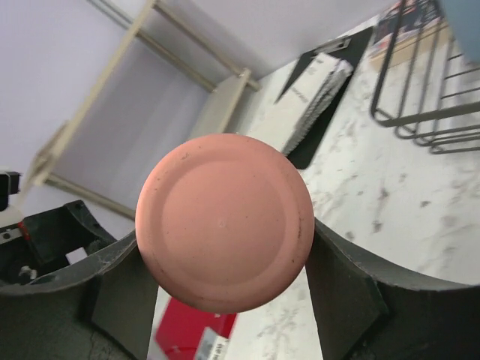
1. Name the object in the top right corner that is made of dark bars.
It is a dark wire rack or basket.
2. Any idea how wide the pink cup located at column 225, row 221 is, in centimetres? Round it. Tell me briefly.
I'd put it at 6 cm.
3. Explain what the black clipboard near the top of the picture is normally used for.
A clipboard is normally used to hold papers in place and give a firm surface for writing.
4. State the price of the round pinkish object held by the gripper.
I can't tell its price from the photo.
